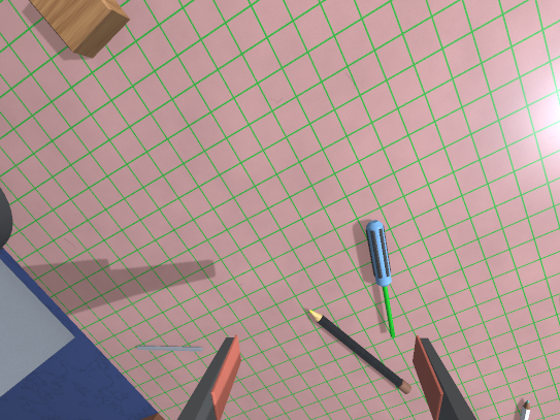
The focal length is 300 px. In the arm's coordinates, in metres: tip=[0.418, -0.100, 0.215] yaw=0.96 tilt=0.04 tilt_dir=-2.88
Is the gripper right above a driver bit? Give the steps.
Driver bit: at (169, 348)
Going straight down, the gripper lands at: (330, 244)
Gap right in the image ~ -0.152 m
Gap up in the image ~ -0.107 m
Image right, in the arm's axes = (cos(yaw), sin(yaw)) = (cos(0.96), sin(0.96)) = (0.574, 0.819)
Image up, in the arm's axes = (-sin(yaw), cos(yaw)) = (-0.819, 0.574)
Move = gap right * image right + gap up * image up = -0.152 * (0.574, 0.819) + (-0.107) * (-0.819, 0.574) = (0.000, -0.186) m
New position = tip + move = (0.418, -0.100) + (0.000, -0.186) = (0.418, -0.286) m
Distance to move = sqrt(0.000**2 + (-0.186)**2) = 0.186 m
Lined up (within 0.02 m)? 0.186 >= 0.02, so no
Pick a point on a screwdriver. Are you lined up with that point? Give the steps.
Screwdriver: at (381, 263)
Going straight down, the gripper lands at: (330, 244)
Gap right in the image ~ 0.040 m
Gap up in the image ~ -0.011 m
Image right, in the arm's axes = (cos(yaw), sin(yaw)) = (cos(0.96), sin(0.96)) = (0.574, 0.819)
Image up, in the arm's axes = (-sin(yaw), cos(yaw)) = (-0.819, 0.574)
Move = gap right * image right + gap up * image up = 0.040 * (0.574, 0.819) + (-0.011) * (-0.819, 0.574) = (0.032, 0.026) m
New position = tip + move = (0.418, -0.100) + (0.032, 0.026) = (0.450, -0.074) m
Distance to move = sqrt(0.032**2 + 0.026**2) = 0.041 m
Lined up (within 0.02 m)? 0.041 >= 0.02, so no
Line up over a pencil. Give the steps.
Pencil: at (361, 352)
Going straight down, the gripper lands at: (330, 244)
Gap right in the image ~ 0.028 m
Gap up in the image ~ -0.101 m
Image right, in the arm's axes = (cos(yaw), sin(yaw)) = (cos(0.96), sin(0.96)) = (0.574, 0.819)
Image up, in the arm's axes = (-sin(yaw), cos(yaw)) = (-0.819, 0.574)
Move = gap right * image right + gap up * image up = 0.028 * (0.574, 0.819) + (-0.101) * (-0.819, 0.574) = (0.099, -0.035) m
New position = tip + move = (0.418, -0.100) + (0.099, -0.035) = (0.517, -0.135) m
Distance to move = sqrt(0.099**2 + (-0.035)**2) = 0.105 m
Lined up already (within 0.02 m)? 0.105 >= 0.02, so no
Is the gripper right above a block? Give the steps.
Block: at (81, 20)
Going straight down, the gripper lands at: (330, 244)
Gap right in the image ~ -0.149 m
Gap up in the image ~ 0.148 m
Image right, in the arm's axes = (cos(yaw), sin(yaw)) = (cos(0.96), sin(0.96)) = (0.574, 0.819)
Image up, in the arm's axes = (-sin(yaw), cos(yaw)) = (-0.819, 0.574)
Move = gap right * image right + gap up * image up = -0.149 * (0.574, 0.819) + 0.148 * (-0.819, 0.574) = (-0.207, -0.037) m
New position = tip + move = (0.418, -0.100) + (-0.207, -0.037) = (0.211, -0.137) m
Distance to move = sqrt((-0.207)**2 + (-0.037)**2) = 0.210 m
Lined up (within 0.02 m)? 0.210 >= 0.02, so no
